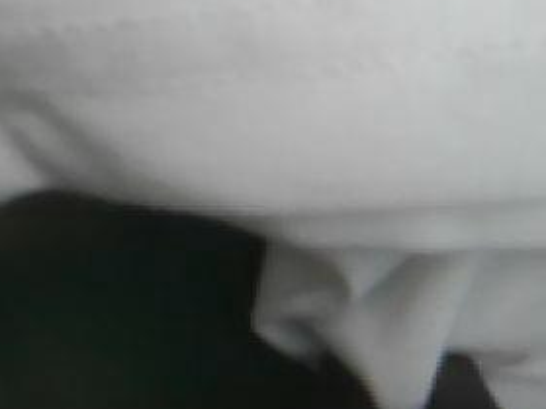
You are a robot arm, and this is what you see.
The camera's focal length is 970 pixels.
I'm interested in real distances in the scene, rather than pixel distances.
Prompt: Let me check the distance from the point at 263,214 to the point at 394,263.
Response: Somewhere around 1.9 cm.

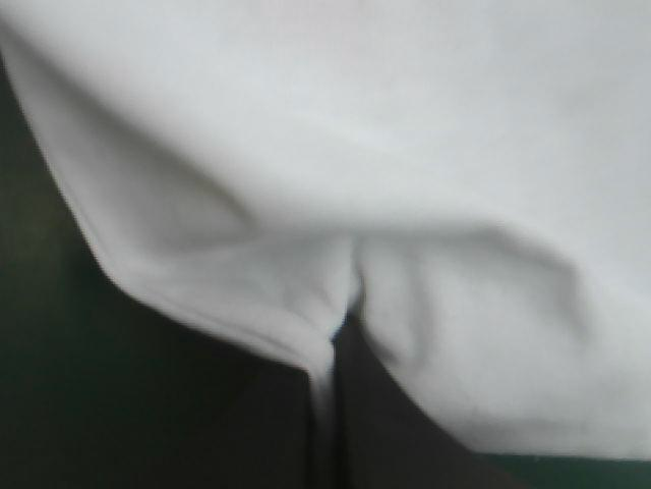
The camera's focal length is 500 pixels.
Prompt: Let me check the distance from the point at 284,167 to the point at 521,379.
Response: Somewhere around 7.1 cm.

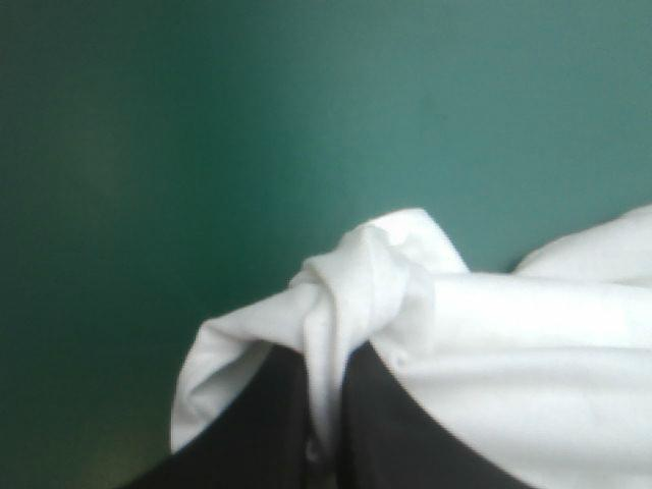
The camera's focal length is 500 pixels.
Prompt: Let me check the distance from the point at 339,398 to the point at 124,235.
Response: Somewhere around 12.0 cm.

